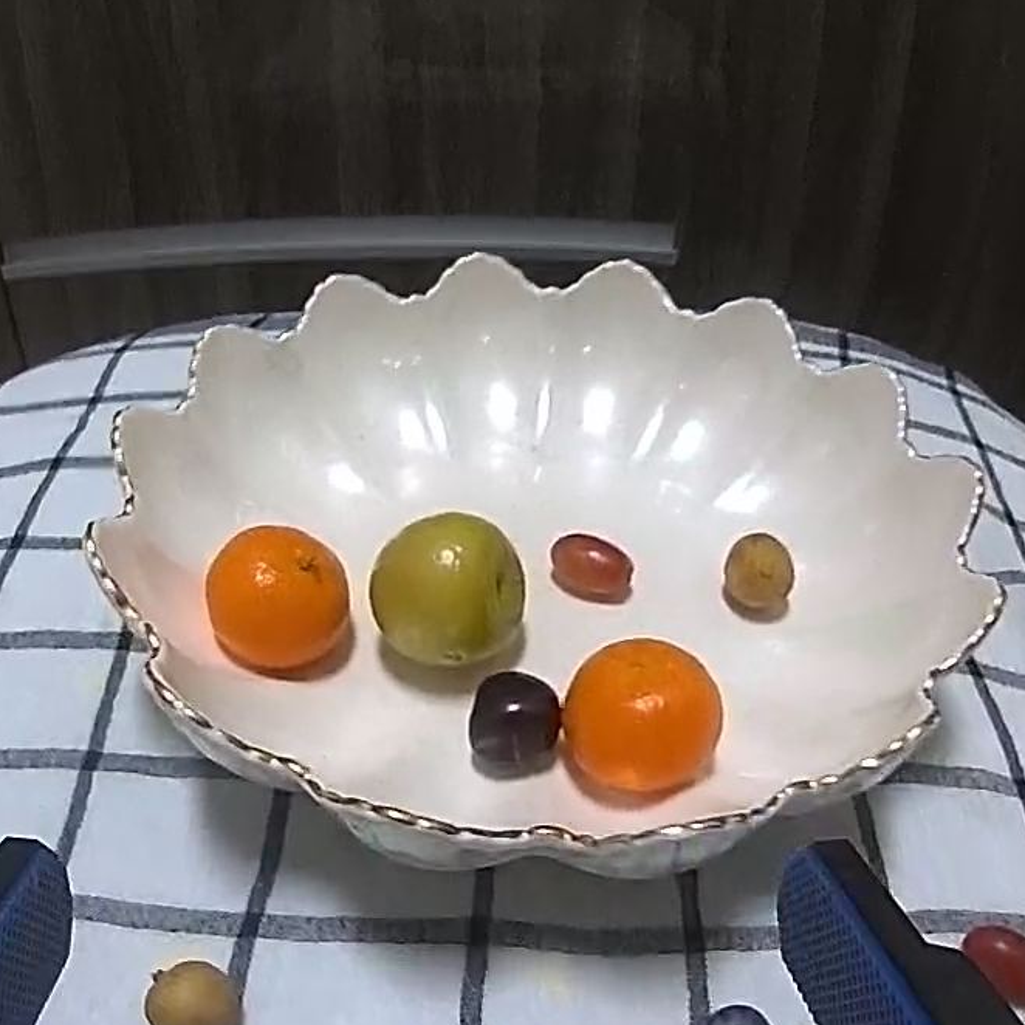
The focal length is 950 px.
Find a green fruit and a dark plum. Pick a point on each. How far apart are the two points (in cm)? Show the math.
Green fruit: at (445, 589), depth: about 27.8 cm
Dark plum: at (514, 720), depth: about 26.5 cm
Offset across the image: about 4.2 cm
Depth offset = 27.8 - 26.5 = 1.3 cm
Straight-line distance = sqrt(offset across the image^2 + depth offset^2) = sqrt(4.2^2 + 1.3^2) = 4.4 cm
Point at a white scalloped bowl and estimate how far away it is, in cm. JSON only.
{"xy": [530, 403], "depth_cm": 39.5}
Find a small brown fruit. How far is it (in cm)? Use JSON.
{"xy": [757, 569], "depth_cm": 30.7}
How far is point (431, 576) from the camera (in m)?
0.279
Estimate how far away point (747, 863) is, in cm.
25.6
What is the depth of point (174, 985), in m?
0.213
